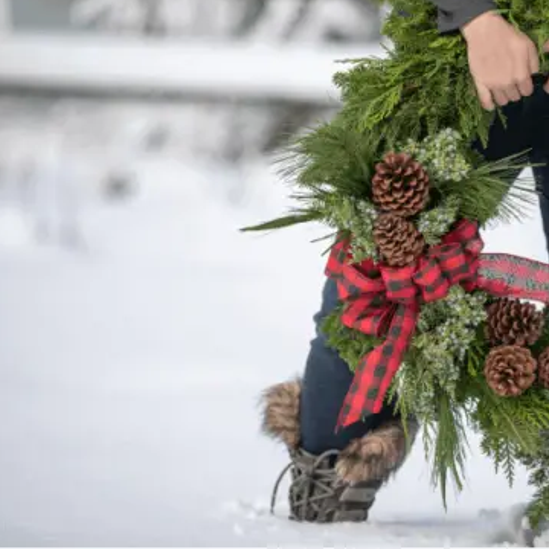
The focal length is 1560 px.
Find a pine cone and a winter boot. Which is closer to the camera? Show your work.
Pine cone: pixel (400, 185), depth ≈ 179.7 cm
Winter boot: pixel (333, 467), depth ≈ 208.6 cm
Compare the depths: 179.7 < 208.6
Answer: pine cone
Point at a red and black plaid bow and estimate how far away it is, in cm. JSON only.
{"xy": [429, 284], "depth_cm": 181.6}
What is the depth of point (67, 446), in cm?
246.7
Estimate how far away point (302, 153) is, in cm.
184.7
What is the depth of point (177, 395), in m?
2.77
